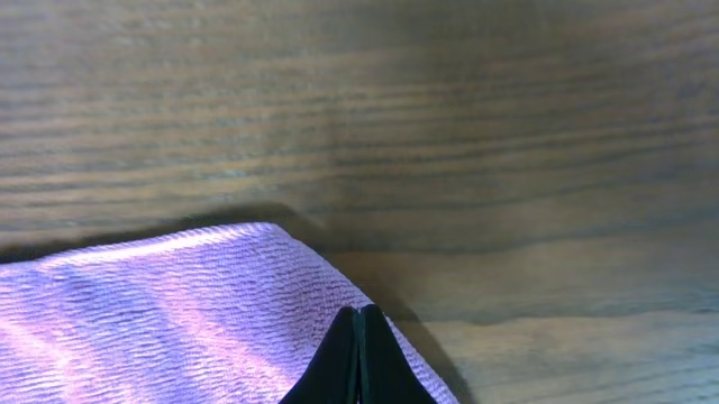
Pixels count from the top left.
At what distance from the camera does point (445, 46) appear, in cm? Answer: About 14.3 centimetres.
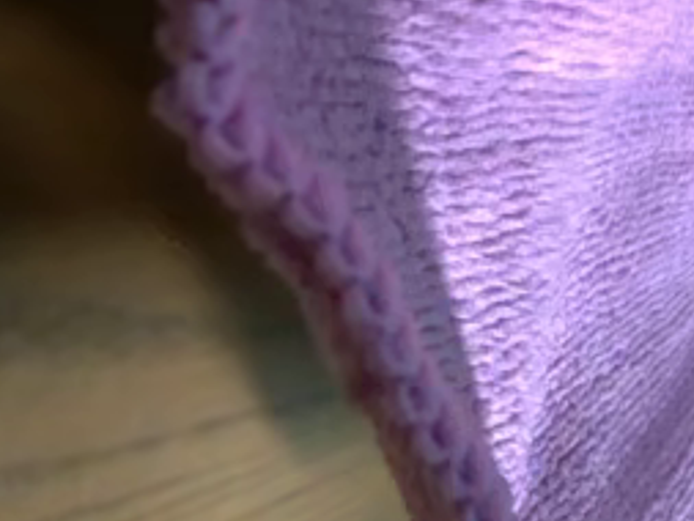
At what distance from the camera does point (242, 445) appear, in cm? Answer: About 13.4 centimetres.
